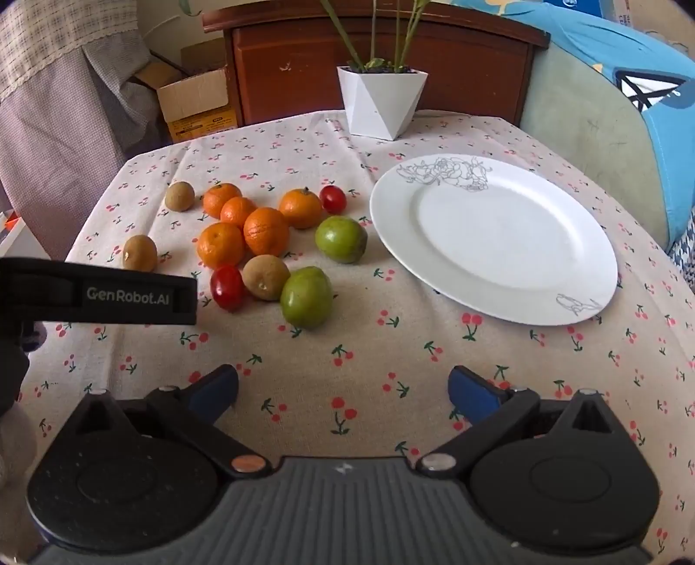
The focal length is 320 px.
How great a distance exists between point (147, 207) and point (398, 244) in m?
0.235

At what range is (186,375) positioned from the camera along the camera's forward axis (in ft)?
0.505

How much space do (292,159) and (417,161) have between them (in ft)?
0.418

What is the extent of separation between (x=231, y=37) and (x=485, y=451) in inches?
17.89

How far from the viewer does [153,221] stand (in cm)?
24.7

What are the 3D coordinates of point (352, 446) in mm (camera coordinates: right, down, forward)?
(4, 69, 133)

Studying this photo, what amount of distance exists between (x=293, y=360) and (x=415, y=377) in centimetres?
6.2

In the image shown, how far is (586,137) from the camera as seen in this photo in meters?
0.319

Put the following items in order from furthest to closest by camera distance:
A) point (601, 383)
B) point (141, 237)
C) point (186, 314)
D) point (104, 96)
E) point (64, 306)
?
point (104, 96)
point (141, 237)
point (601, 383)
point (186, 314)
point (64, 306)

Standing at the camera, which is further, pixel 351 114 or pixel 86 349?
pixel 351 114

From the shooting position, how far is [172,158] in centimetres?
33.1

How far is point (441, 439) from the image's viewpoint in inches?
5.24

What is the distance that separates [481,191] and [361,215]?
0.373 ft

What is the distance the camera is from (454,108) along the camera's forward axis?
1.356ft

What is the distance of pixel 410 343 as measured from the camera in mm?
169

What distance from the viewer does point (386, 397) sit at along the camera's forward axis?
0.487 ft

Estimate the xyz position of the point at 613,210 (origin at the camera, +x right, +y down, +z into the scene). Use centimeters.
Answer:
(29.7, -9.0, 25.4)

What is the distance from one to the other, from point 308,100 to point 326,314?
34.1 cm

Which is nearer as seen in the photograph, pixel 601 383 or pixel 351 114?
pixel 601 383

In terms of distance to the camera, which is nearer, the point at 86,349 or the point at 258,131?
the point at 86,349

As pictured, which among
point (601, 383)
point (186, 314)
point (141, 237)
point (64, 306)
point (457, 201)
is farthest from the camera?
point (457, 201)

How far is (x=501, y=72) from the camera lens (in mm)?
368

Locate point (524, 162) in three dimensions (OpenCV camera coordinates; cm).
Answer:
(21.4, -15.2, 31.5)
